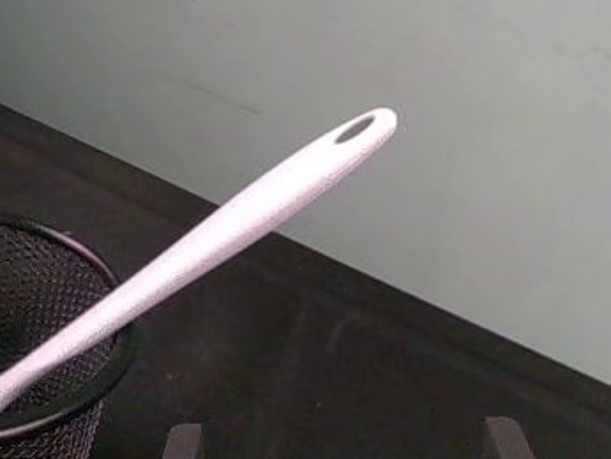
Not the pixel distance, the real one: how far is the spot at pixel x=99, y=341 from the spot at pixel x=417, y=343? roughly 23.8 cm
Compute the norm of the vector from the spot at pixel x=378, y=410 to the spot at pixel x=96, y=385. roughly 20.3 cm
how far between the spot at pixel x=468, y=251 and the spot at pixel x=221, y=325 roughly 44.8 cm
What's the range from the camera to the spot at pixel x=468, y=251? roughly 75.6 cm
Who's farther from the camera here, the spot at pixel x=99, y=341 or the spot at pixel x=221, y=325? the spot at pixel x=221, y=325
